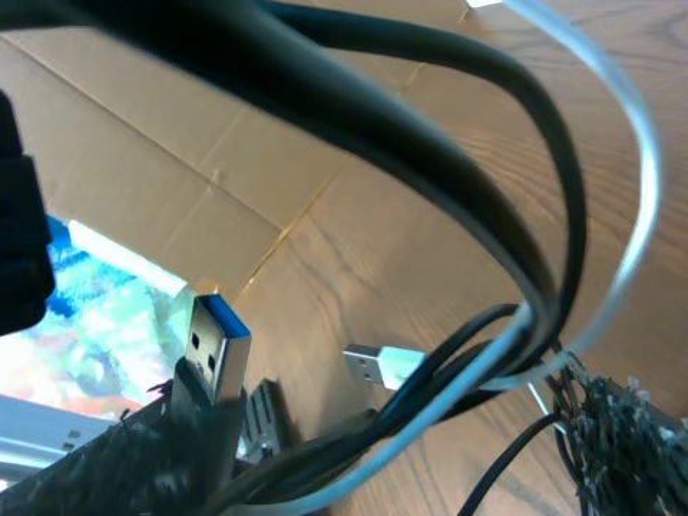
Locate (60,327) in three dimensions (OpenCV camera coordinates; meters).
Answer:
(-0.546, 0.135, 0.946)

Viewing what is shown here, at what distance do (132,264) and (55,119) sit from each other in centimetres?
28.5

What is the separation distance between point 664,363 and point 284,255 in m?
0.73

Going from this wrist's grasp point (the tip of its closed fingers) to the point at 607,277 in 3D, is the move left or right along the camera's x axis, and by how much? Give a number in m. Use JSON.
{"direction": "right", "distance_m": 0.211}

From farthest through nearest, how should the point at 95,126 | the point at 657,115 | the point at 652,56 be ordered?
the point at 95,126 → the point at 652,56 → the point at 657,115

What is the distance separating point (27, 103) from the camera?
800 mm

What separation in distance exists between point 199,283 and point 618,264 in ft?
2.69

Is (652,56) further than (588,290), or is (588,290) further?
(652,56)

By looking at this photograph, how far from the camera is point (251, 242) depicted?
99.1 cm

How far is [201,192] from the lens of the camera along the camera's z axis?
0.93 metres

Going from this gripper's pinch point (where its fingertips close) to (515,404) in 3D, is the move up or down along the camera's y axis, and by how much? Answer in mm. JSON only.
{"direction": "down", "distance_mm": 87}

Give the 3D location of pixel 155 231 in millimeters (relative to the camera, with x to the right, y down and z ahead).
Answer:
(-362, -52, 931)

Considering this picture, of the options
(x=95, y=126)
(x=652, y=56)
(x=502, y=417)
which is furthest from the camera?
(x=95, y=126)

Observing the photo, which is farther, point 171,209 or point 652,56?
point 171,209

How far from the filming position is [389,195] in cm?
74.6

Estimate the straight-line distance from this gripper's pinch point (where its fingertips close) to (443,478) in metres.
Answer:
0.34

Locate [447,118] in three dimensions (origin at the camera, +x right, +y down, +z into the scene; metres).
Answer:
(0.169, -0.226, 0.737)

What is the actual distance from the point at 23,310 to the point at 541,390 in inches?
13.60

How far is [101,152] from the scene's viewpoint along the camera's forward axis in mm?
855

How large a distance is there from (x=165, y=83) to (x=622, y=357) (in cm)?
82.3

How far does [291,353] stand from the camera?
0.71 metres

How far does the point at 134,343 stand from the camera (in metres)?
1.00

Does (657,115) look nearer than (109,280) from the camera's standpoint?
Yes

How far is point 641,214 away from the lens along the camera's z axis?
374 millimetres

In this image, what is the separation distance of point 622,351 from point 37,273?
13.89 inches

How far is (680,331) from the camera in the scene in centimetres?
30.2

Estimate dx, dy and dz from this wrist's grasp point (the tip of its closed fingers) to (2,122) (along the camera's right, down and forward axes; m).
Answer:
(-0.103, -0.072, 0.042)
